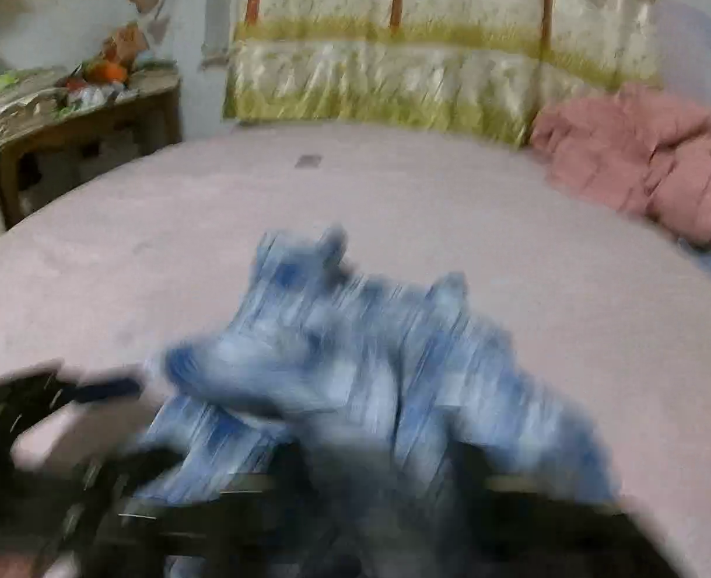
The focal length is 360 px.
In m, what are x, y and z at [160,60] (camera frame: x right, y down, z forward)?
(-0.937, -1.110, 1.266)

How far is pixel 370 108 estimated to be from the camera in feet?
3.897

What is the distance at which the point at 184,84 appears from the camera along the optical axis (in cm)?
139.2

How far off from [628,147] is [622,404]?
0.798 m

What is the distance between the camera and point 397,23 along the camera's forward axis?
992 mm

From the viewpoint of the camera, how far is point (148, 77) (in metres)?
1.218

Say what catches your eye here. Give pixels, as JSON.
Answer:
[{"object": "cluttered wooden table", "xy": [81, 116]}, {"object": "shirt", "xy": [379, 373]}]

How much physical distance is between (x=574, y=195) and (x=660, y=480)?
713 millimetres

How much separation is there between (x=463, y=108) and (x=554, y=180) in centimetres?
45.8

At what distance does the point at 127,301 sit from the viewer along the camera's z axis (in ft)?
1.099

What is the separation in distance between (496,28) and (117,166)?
5.645 feet

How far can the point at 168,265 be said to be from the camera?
39.8 centimetres

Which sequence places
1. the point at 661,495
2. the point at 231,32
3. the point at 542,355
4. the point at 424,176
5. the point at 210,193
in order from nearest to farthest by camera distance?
the point at 661,495, the point at 542,355, the point at 210,193, the point at 424,176, the point at 231,32

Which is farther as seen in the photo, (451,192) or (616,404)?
(451,192)

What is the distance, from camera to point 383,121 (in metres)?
1.200

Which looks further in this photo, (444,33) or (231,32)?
(231,32)

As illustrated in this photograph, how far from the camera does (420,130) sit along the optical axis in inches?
44.07

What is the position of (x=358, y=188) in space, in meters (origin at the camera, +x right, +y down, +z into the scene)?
(0.005, -0.177, 0.615)
